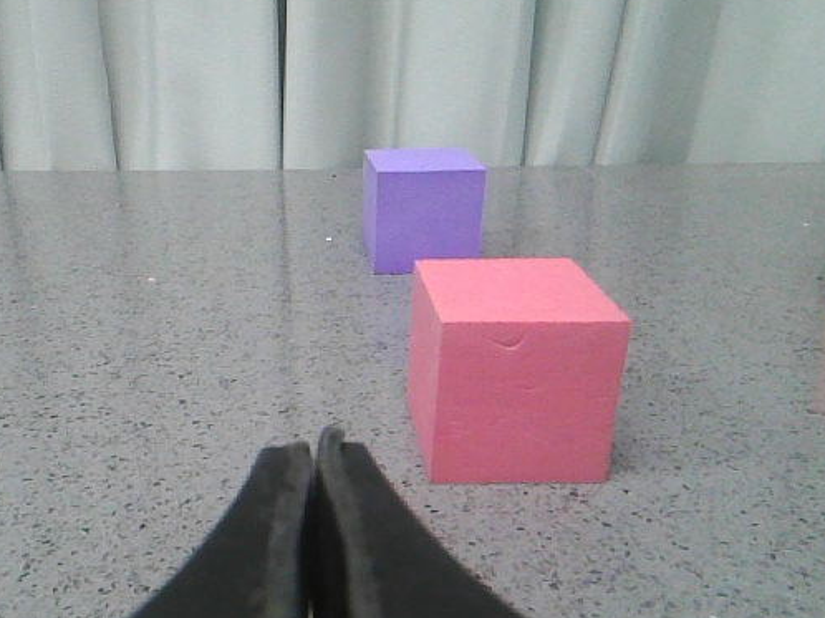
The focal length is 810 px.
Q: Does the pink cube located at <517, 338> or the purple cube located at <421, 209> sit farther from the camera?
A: The purple cube.
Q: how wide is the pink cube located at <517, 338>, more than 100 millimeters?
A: No.
